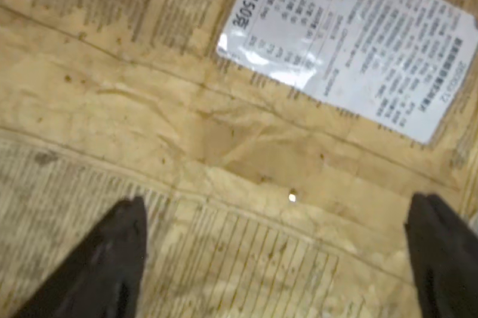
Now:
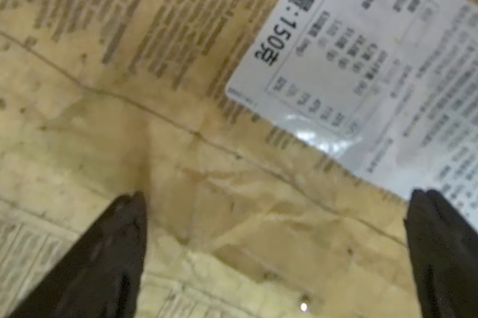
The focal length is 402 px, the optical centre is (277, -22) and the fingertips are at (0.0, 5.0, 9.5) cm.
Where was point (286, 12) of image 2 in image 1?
out of view
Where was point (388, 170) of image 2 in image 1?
[339, 93]
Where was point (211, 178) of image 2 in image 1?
[215, 115]
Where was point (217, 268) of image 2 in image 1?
[229, 181]
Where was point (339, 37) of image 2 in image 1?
[288, 2]
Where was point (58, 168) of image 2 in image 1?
[110, 121]
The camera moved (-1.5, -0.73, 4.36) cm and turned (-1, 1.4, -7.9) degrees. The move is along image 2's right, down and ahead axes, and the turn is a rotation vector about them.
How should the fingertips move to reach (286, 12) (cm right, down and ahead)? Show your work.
Match in image 1: out of view, so can't triangulate
Depth by eye ≈ 9.5 cm
Right of the camera = (x - centre x) × depth / focal length = (286 - 277) × 9.5 / 402 = 0.2 cm
Down from the camera = (y - centre y) × depth / focal length = (12 - (-22)) × 9.5 / 402 = 0.8 cm
Offset = (right, down, depth) - fingertips = (0.2, 0.8, 9.5) - (0.0, 5.0, 9.5) = (0.2, -4.2, 0.0) cm
Is that point where the fingertips would close? no
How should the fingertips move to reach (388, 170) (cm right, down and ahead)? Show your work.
Match in image 1: (339, 93)
Lens distortion: small
Corrected for the turn = (339, 93) rotated by (1, -1.4, 7.9) degrees = (313, 92)
Disparity in y = 92 - 170 = -78 px
Pixels from centre = 92 - (-22) = 114 px
Depth = (focal length × move down - pixels from centre × move ahead) / disparity = (402 × (-0.73) - 114 × 4.36) / (-78) = (-293.46 - 497.04) / (-78) = -790.5 / (-78) = 10.1 cm
Right of the camera ≈ 2.8 cm
Down from the camera ≈ 4.5 cm
Offset = (right, down, depth) - fingertips = (2.8, 4.5, 10.1) - (0.0, 5.0, 9.5) = (2.8, -0.5, 0.6) cm
Is that point where the fingertips would close? maybe
